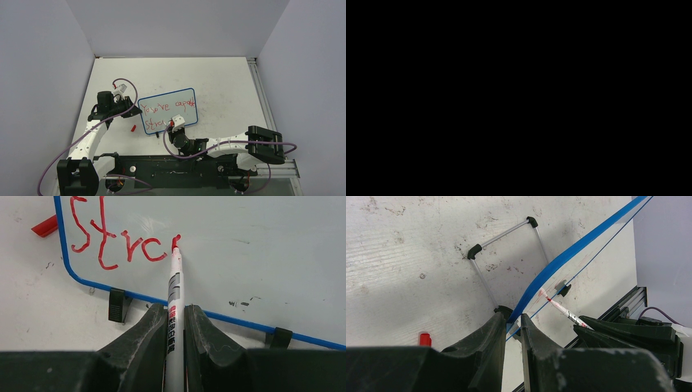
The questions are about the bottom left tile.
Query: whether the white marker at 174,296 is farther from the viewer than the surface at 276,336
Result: No.
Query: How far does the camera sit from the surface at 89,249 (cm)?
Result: 21.8 cm.
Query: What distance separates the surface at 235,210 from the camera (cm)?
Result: 16.3 cm.
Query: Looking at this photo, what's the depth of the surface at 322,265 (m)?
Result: 0.164 m.
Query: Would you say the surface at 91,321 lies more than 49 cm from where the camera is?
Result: No.
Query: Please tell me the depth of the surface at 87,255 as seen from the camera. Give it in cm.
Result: 22.2 cm.
